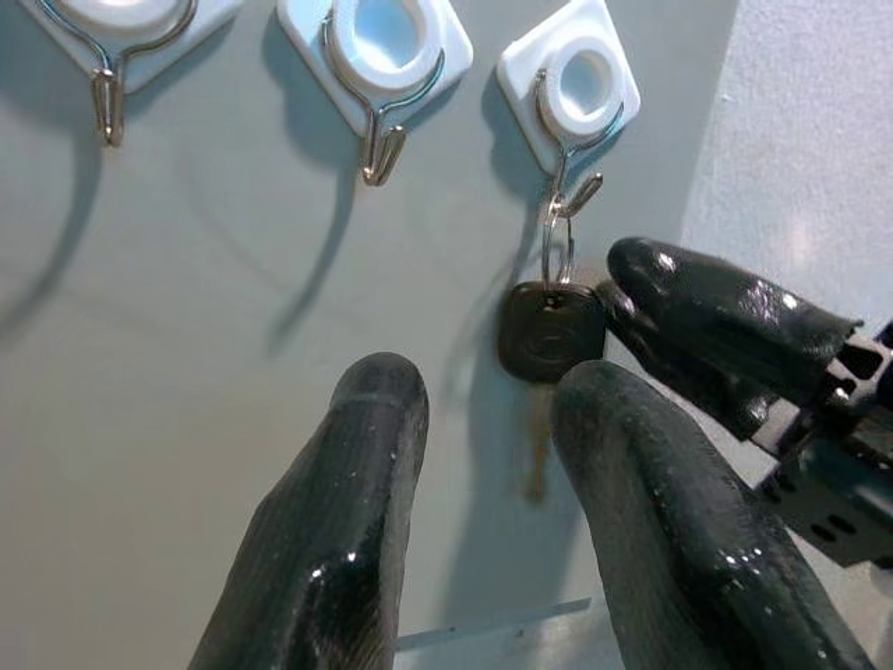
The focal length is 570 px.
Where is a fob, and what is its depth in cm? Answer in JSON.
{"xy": [553, 327], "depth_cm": 18.0}
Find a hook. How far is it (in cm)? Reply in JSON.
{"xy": [383, 147], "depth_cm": 15.9}
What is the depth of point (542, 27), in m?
0.166
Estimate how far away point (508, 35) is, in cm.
16.5
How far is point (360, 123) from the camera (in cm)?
15.5
